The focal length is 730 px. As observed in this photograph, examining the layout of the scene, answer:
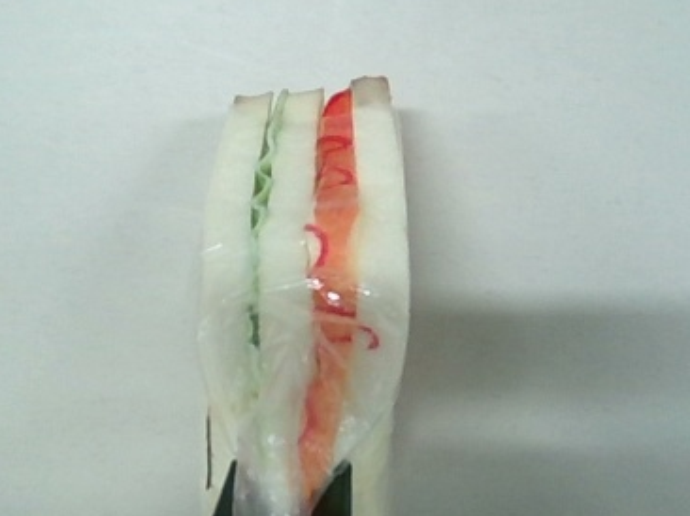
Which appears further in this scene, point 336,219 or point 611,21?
point 611,21

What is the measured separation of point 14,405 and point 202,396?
67mm

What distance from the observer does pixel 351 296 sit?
15.3cm

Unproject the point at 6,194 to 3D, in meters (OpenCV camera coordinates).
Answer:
(-0.115, -0.021, 0.248)

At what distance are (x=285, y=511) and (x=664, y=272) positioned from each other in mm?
170

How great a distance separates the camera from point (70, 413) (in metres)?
0.255

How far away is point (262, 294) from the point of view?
15.3cm

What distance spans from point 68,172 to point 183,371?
78 mm

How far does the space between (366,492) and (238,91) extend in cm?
14.5

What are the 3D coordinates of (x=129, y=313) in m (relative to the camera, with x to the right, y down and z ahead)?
(-0.074, 0.019, 0.251)

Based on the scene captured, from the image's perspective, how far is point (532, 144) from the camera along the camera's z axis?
0.243m

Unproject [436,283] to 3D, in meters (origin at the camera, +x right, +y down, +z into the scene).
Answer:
(0.031, 0.009, 0.248)

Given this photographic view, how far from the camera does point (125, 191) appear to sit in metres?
0.247

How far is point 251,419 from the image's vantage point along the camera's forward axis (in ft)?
0.469

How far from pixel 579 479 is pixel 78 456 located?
0.579ft

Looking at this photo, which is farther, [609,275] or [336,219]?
[609,275]

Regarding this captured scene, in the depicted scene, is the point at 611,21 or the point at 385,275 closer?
the point at 385,275

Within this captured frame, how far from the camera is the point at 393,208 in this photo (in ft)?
0.540

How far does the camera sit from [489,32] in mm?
240

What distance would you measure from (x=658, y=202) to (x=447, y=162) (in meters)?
0.072

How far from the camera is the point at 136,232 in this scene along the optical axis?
24.8cm
